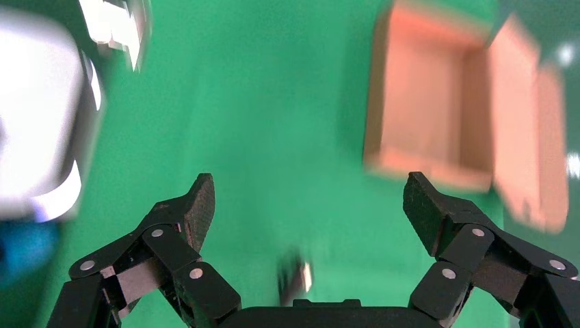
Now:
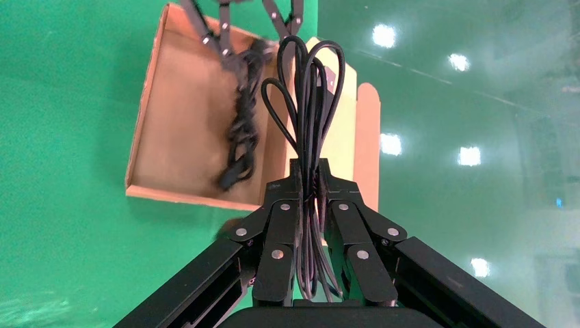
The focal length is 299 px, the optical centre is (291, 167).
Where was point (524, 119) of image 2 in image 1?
out of view
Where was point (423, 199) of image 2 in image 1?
out of view
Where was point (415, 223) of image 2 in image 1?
out of view
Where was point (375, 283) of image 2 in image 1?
on the gripper
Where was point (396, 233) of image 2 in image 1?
on the gripper
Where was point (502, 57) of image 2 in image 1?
out of view
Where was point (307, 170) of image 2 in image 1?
moved
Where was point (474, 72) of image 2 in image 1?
out of view
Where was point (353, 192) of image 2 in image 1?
on the gripper
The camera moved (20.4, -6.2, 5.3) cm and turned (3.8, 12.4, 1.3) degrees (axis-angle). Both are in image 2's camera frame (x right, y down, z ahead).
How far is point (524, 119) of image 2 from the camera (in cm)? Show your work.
Match in image 1: out of view, so can't triangulate
Estimated depth: about 90.4 cm
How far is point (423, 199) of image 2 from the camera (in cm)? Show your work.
Match in image 1: out of view, so can't triangulate
Estimated depth: about 62.6 cm
